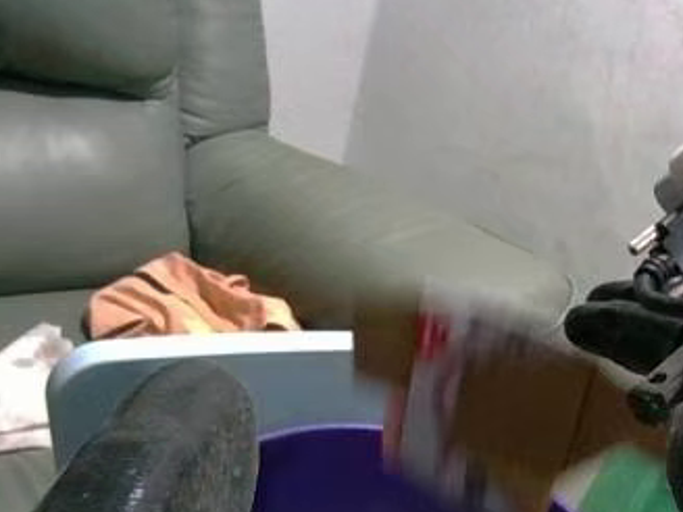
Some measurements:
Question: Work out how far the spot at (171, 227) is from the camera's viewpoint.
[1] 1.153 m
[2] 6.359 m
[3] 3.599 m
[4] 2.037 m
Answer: 1

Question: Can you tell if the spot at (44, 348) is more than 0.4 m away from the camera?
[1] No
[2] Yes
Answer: 2

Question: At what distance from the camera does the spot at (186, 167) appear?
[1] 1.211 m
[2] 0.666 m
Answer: 1

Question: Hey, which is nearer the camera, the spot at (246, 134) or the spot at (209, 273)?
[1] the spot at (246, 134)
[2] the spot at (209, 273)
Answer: 2

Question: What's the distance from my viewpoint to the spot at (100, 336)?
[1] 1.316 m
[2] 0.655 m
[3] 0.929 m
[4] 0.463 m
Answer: 3

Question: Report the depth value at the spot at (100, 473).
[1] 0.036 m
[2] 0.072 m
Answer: 2

